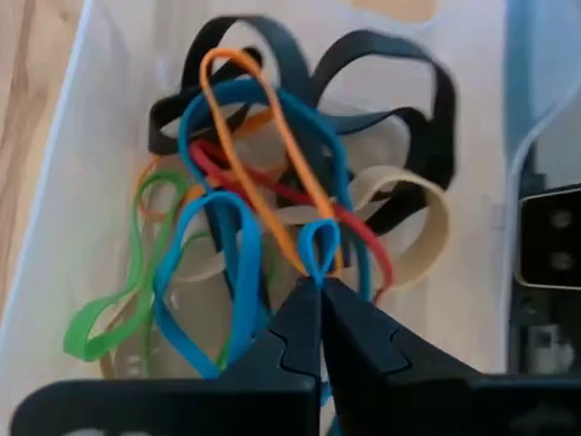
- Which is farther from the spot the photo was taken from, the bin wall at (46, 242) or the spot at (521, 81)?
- The farther one is the spot at (521, 81).
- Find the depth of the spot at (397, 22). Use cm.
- Its depth is about 19.5 centimetres.
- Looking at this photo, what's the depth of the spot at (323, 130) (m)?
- 0.130 metres or so.
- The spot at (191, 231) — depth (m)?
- 0.152 metres or so.
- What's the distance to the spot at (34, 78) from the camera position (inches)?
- Around 5.8 inches.
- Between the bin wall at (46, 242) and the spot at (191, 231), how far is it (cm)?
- Straight line: 5.3 centimetres.
